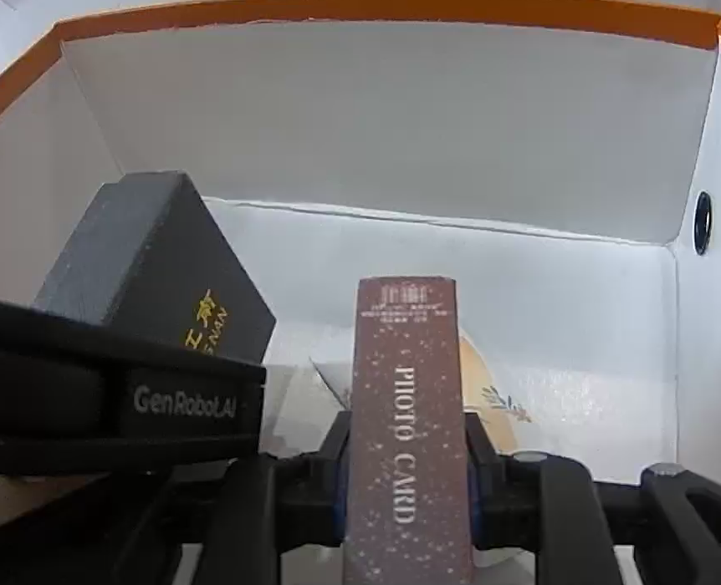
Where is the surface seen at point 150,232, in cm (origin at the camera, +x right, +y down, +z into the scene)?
(-5.3, -1.5, 15.2)

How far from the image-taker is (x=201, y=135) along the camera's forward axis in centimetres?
28.9

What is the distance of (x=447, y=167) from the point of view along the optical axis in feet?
0.855

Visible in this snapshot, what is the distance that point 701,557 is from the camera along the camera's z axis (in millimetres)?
61

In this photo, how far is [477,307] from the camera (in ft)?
0.840

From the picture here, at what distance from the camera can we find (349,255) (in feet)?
0.936

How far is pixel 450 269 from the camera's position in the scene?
270 millimetres

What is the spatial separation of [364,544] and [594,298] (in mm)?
184

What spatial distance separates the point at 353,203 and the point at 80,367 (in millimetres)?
230

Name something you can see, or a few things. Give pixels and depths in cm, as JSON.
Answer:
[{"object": "slim maroon box", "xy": [407, 425], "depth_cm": 11.0}]

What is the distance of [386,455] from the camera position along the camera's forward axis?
10.6cm

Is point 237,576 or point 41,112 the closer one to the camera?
point 237,576

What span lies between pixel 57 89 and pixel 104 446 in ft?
0.830

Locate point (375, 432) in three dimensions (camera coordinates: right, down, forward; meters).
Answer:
(0.002, 0.025, 0.110)

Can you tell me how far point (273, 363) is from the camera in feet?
0.839

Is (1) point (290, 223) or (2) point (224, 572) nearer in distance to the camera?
(2) point (224, 572)

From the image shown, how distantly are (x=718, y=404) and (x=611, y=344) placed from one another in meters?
0.075

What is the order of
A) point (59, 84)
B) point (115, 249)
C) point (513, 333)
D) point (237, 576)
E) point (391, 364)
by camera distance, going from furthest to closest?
1. point (59, 84)
2. point (513, 333)
3. point (115, 249)
4. point (391, 364)
5. point (237, 576)
